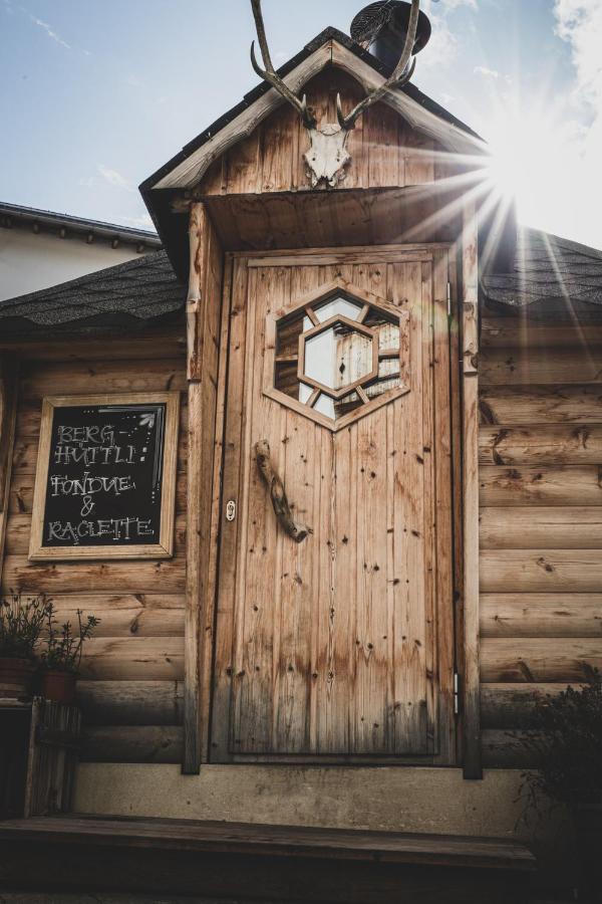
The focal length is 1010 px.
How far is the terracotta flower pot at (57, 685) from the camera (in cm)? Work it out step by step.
Edge pixels: (42, 687), (75, 687)
True size ≈ 19.5 cm
Size in the image = 75 − 42 = 33 px
Distance from the camera = focal length × true size / size in the image = 1010 × 19.5 / 33 = 596.8 cm
